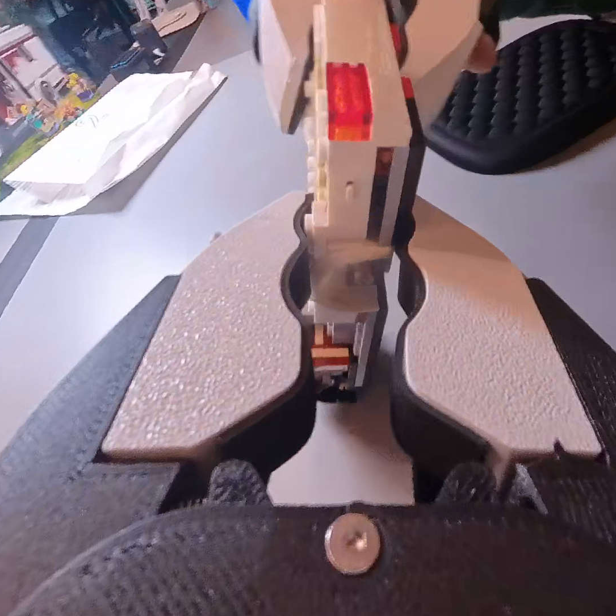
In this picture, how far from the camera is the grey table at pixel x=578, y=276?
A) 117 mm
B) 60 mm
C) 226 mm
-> C
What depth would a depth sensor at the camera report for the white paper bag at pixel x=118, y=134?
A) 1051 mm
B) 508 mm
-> B
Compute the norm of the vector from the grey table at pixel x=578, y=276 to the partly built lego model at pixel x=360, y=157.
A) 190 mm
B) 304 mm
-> A
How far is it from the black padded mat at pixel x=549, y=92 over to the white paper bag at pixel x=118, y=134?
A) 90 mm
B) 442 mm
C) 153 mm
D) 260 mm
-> B
